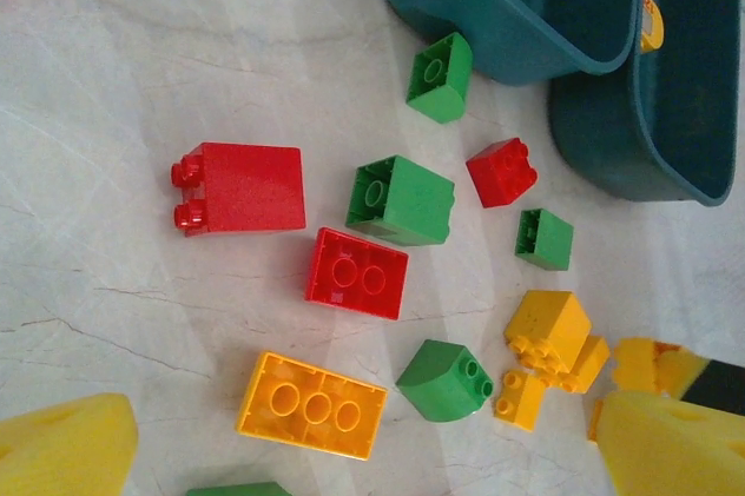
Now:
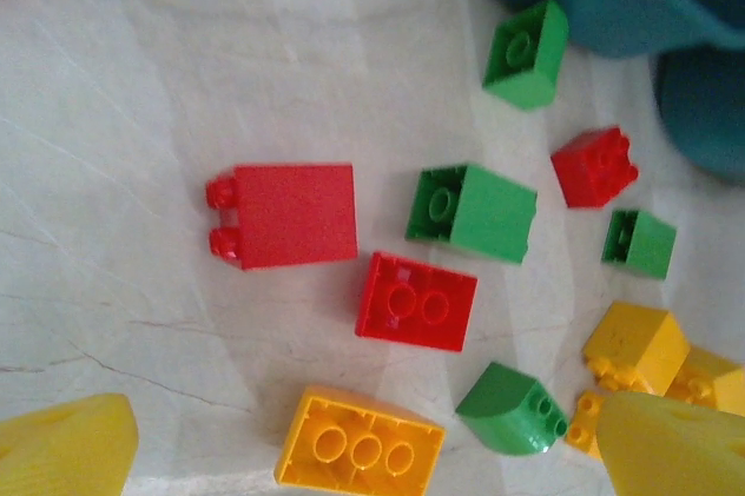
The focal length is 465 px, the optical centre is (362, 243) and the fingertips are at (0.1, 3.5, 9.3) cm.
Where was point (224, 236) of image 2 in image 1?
[191, 205]
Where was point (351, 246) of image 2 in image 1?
[301, 219]
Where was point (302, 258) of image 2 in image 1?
[259, 225]
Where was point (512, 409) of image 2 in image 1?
[444, 372]
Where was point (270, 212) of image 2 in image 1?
[232, 183]
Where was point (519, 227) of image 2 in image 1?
[441, 210]
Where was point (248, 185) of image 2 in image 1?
[213, 159]
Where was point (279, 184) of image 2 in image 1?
[239, 160]
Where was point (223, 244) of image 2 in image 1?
[189, 213]
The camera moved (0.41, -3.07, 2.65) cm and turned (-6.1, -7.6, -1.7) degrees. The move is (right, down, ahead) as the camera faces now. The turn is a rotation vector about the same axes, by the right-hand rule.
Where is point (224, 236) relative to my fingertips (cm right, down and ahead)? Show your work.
In image 1: (191, 205)
Lens distortion: small
With the camera's turn undone = (191, 205) rotated by (6.1, 7.6, 1.7) degrees = (258, 153)
Shift in y = 153 - 236 = -83 px
Pixels from centre = 153 - 243 = -90 px
Depth = (focal length * move down - pixels from centre * move ahead) / shift = (465 * (-3.07) - (-90) * 2.65) / (-83) = (-1427.55 - (-238.5)) / (-83) = -1189.05 / (-83) = 14.3 cm
Right of the camera = (x - centre x) * depth / focal length = (224 - 362) * 14.3 / 465 = -4.2 cm
Down from the camera = (y - centre y) * depth / focal length = (236 - 243) * 14.3 / 465 = -0.2 cm
Offset = (right, down, depth) - fingertips = (-4.2, -0.2, 14.3) - (0.1, 3.5, 9.3) = (-4.3, -3.7, 5.0) cm
Would the fingertips close on that exact spot? no
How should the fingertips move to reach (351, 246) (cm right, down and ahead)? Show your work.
In image 1: (301, 219)
Lens distortion: small
With the camera's turn undone = (301, 219) rotated by (6.1, 7.6, 1.7) degrees = (364, 168)
Shift in y = 168 - 246 = -78 px
Pixels from centre = 168 - 243 = -75 px
Depth = (focal length * move down - pixels from centre * move ahead) / shift = (465 * (-3.07) - (-75) * 2.65) / (-78) = (-1427.55 - (-198.75)) / (-78) = -1228.8 / (-78) = 15.8 cm
Right of the camera = (x - centre x) * depth / focal length = (351 - 362) * 15.8 / 465 = -0.4 cm
Down from the camera = (y - centre y) * depth / focal length = (246 - 243) * 15.8 / 465 = 0.1 cm
Offset = (right, down, depth) - fingertips = (-0.4, 0.1, 15.8) - (0.1, 3.5, 9.3) = (-0.5, -3.4, 6.5) cm
Would the fingertips close on that exact spot? no
